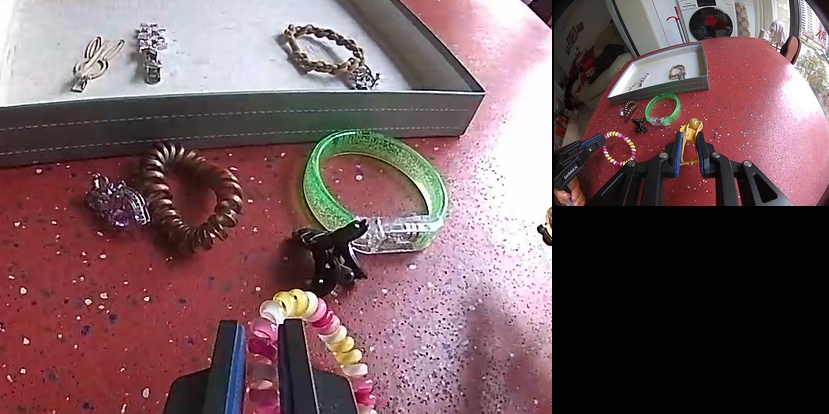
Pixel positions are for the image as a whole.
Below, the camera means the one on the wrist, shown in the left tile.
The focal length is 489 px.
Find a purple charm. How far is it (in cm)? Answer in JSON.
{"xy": [120, 205], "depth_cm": 19.7}
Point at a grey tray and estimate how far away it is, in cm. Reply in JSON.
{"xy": [218, 123], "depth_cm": 23.1}
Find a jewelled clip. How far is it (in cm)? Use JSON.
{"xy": [147, 50], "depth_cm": 27.4}
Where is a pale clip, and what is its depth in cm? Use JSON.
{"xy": [94, 60], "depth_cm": 26.8}
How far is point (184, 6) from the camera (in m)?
0.335
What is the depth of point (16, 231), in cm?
19.1
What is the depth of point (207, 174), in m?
0.220
